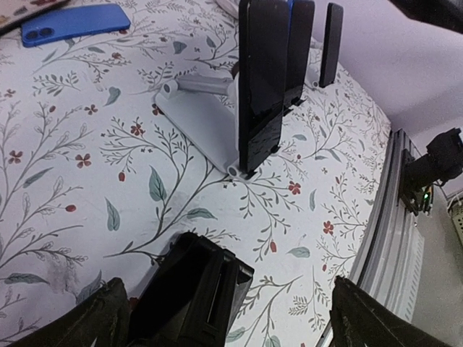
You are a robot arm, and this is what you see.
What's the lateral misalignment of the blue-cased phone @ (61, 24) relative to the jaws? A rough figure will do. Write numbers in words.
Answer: Left by twenty-one centimetres.
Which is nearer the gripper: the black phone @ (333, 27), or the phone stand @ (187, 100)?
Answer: The phone stand.
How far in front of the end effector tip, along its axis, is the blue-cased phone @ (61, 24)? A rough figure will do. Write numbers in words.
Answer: Twenty-one centimetres.
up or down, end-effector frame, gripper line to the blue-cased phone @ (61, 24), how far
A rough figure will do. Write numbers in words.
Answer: Up by sixteen centimetres.
